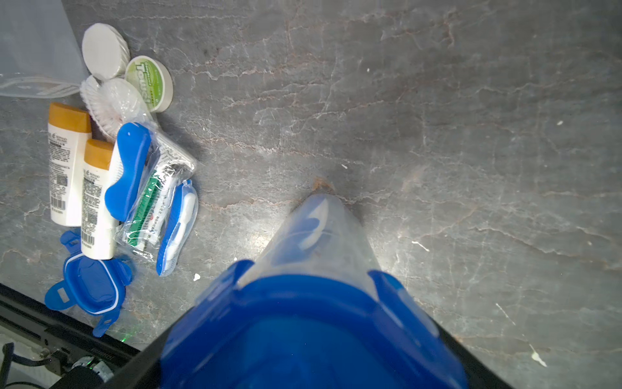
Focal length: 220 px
With the gripper as reference, the container at [70, 120] sits to the left.
Straight-line range from the fingertips to the blue lid at [91, 287]: 341 mm.
In the wrist view, the vertical jog that puts the tool tip in line with the container at [70, 120] is 52 mm up.
Counting only the direction the gripper points, the container at [70, 120] is ahead of the jaw tips by 157 mm.
